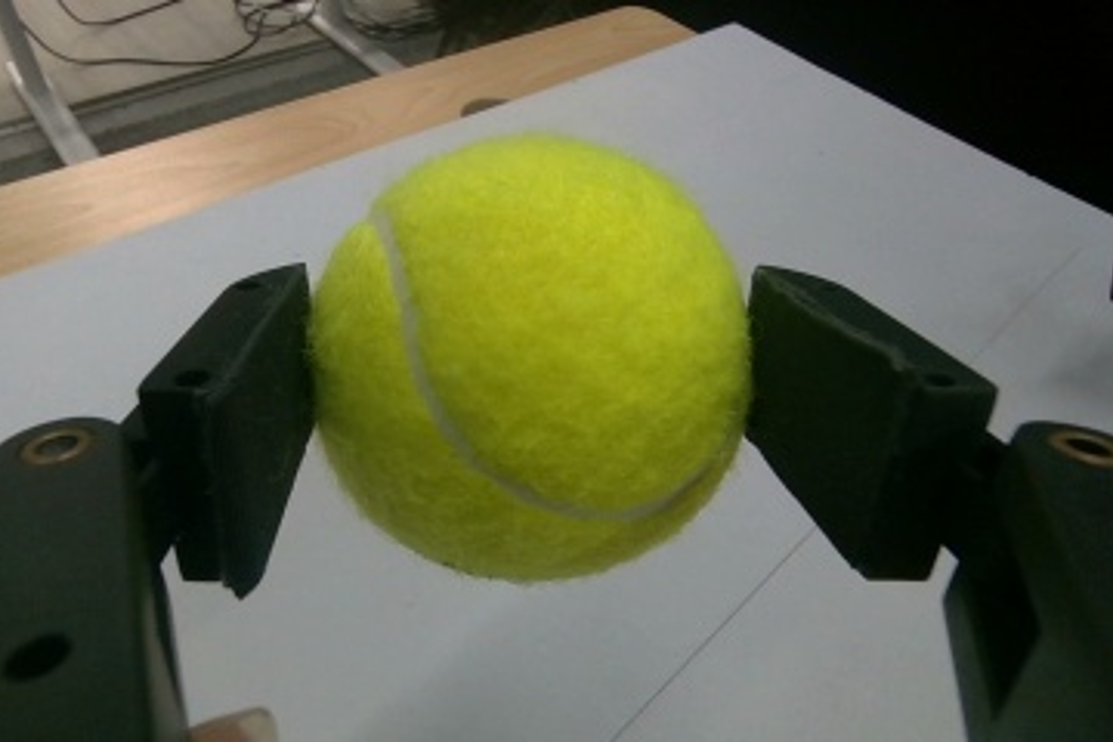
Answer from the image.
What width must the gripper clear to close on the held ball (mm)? 67mm
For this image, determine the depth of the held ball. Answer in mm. 88mm
